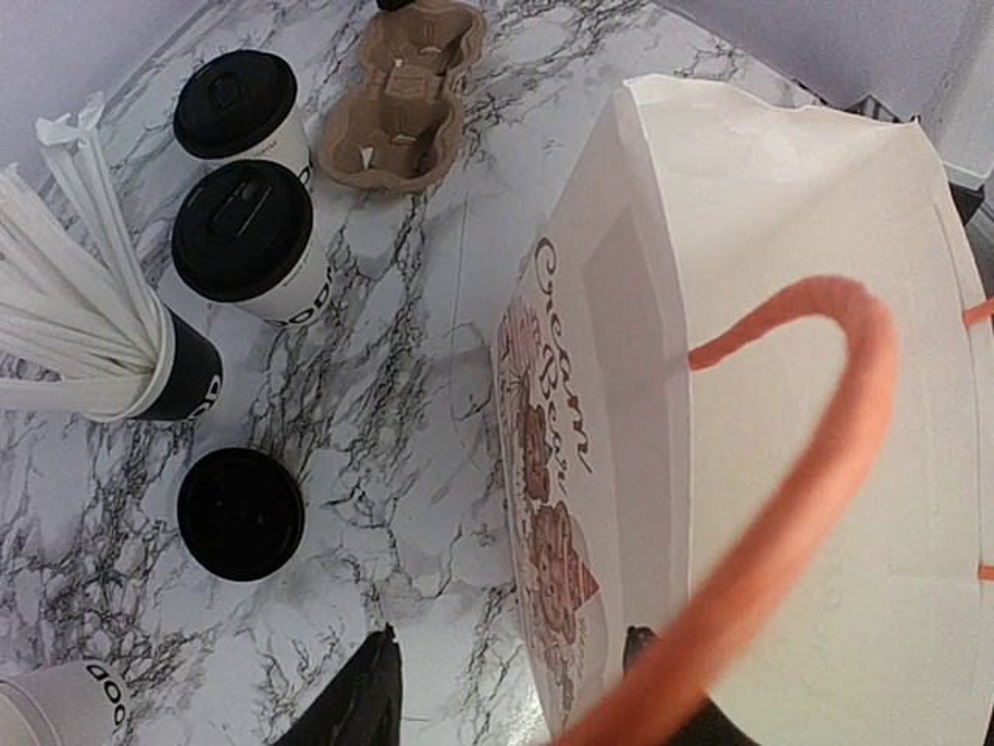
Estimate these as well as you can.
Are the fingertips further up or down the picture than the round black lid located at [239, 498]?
Down
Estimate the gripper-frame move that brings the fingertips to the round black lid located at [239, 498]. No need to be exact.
184 mm left, then 119 mm down, then 198 mm forward
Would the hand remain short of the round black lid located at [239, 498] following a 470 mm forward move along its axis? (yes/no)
No
